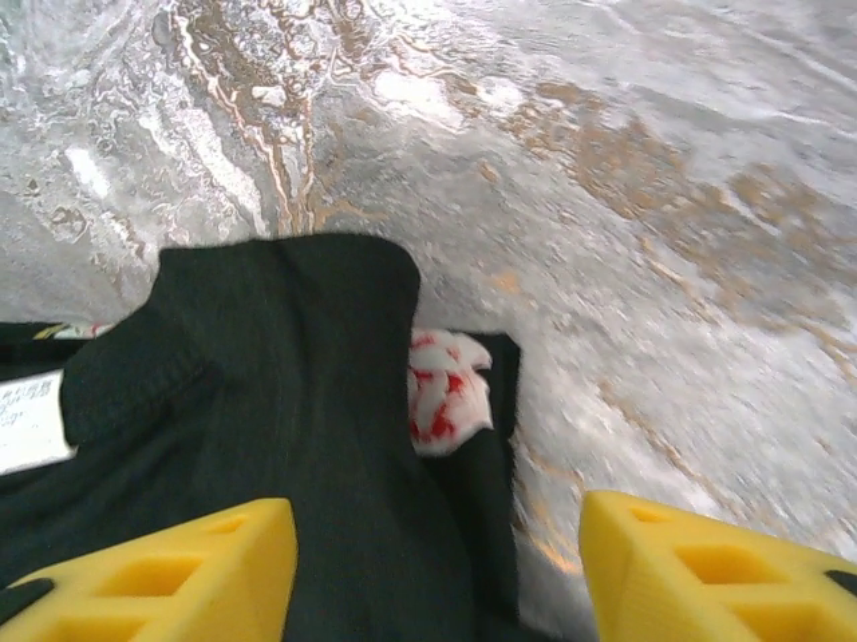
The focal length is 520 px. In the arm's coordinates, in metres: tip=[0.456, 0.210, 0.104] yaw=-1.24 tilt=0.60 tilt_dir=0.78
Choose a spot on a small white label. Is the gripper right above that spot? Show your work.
Small white label: at (31, 413)
Spot straight below the gripper: (497, 459)
Error right in the image: about -0.138 m
Error up in the image: about 0.016 m
Image right, in the arm's axes = (cos(yaw), sin(yaw)) = (cos(-1.24), sin(-1.24)) = (0.325, -0.946)
Image up, in the arm's axes = (-sin(yaw), cos(yaw)) = (0.946, 0.325)
Move = error right * image right + error up * image up = -0.138 * (0.325, -0.946) + 0.016 * (0.946, 0.325) = (-0.030, 0.136) m
New position = tip + move = (0.456, 0.210) + (-0.030, 0.136) = (0.426, 0.346) m
Distance to move = sqrt((-0.030)^2 + 0.136^2) = 0.139 m
Lined up (within 0.02 m)? 0.139 >= 0.02, so no
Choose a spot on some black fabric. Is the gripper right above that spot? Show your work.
Black fabric: at (251, 384)
Spot straight below the gripper: (497, 459)
Error right in the image: about -0.061 m
Error up in the image: about 0.024 m
Image right, in the arm's axes = (cos(yaw), sin(yaw)) = (cos(-1.24), sin(-1.24)) = (0.325, -0.946)
Image up, in the arm's axes = (-sin(yaw), cos(yaw)) = (0.946, 0.325)
Move = error right * image right + error up * image up = -0.061 * (0.325, -0.946) + 0.024 * (0.946, 0.325) = (0.003, 0.066) m
New position = tip + move = (0.456, 0.210) + (0.003, 0.066) = (0.459, 0.276) m
Distance to move = sqrt(0.003^2 + 0.066^2) = 0.066 m
Lined up (within 0.02 m)? 0.066 >= 0.02, so no
